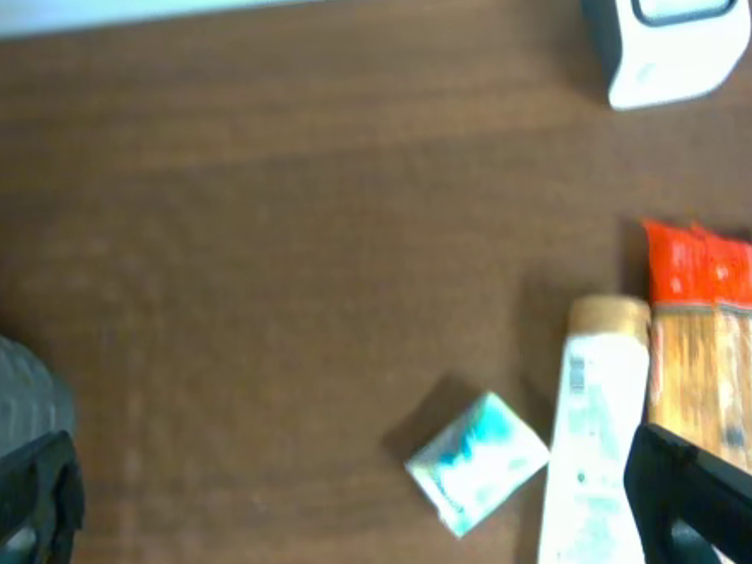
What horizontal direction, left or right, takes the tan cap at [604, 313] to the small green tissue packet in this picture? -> left
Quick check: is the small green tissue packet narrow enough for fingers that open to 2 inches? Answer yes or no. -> no
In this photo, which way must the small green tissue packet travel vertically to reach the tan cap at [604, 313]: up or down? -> up
